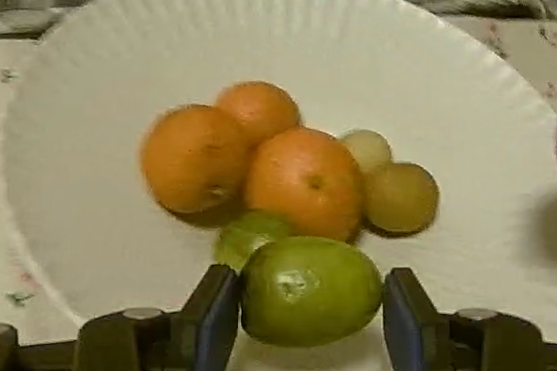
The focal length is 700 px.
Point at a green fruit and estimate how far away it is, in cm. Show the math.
Position in the image: (312, 290)
Endpoints: (311, 237), (311, 347)
Size in pixels = 347 - 237 = 110 px
Real size ≈ 2.5 cm
Depth = focal length × real size / size in pixels = 700 × 2.5 / 110 = 15.9 cm
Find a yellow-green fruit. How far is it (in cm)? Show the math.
Position in the image: (402, 197)
Endpoints: (402, 162), (402, 234)
Size in pixels = 234 - 162 = 72 px
Real size ≈ 2.6 cm
Depth = focal length × real size / size in pixels = 700 × 2.6 / 72 = 25.3 cm
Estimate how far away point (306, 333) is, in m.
0.15
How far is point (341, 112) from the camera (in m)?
0.29
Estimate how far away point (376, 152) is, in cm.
26.1
